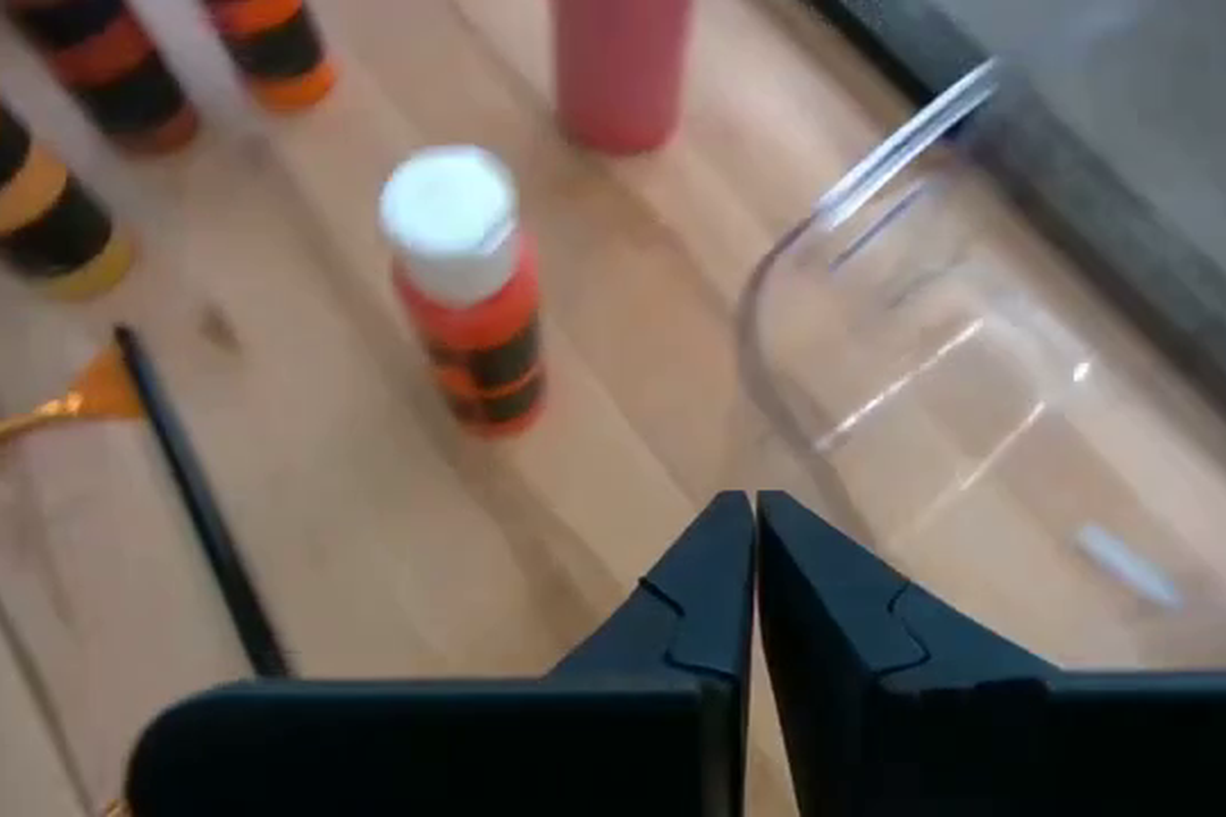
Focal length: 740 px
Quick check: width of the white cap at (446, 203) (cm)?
Just about 2.6 cm.
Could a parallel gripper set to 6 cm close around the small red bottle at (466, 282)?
Yes.
